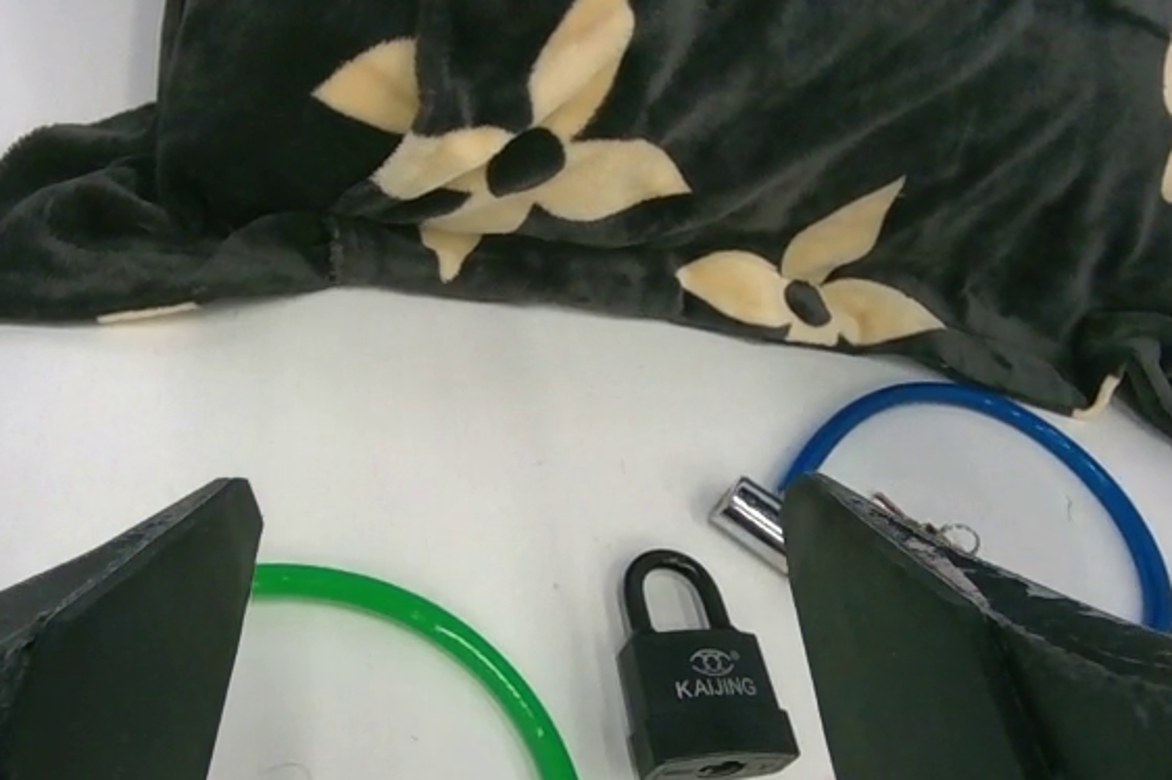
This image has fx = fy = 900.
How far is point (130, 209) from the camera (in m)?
0.380
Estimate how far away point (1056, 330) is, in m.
0.545
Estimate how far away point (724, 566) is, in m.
0.384
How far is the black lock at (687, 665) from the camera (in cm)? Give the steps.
Physical size ≈ 5.3 cm
Opposite edges: (620, 675), (762, 655)
Size in pixels = √((762 − 620)² + (675 − 655)²) = 143 px
Distance = focal length × physical size / size in pixels = 900 × 5.3 / 143 = 33.4 cm
